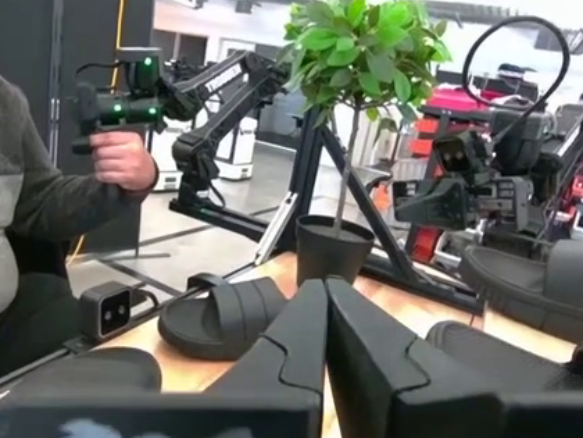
[INFO] the surface at (114, 316) depth from viewpoint: 0.443 m
[INFO] the surface at (86, 298) camera range: 0.421 m
[INFO] range the surface at (92, 244) to the surface at (261, 36): 3.065 m
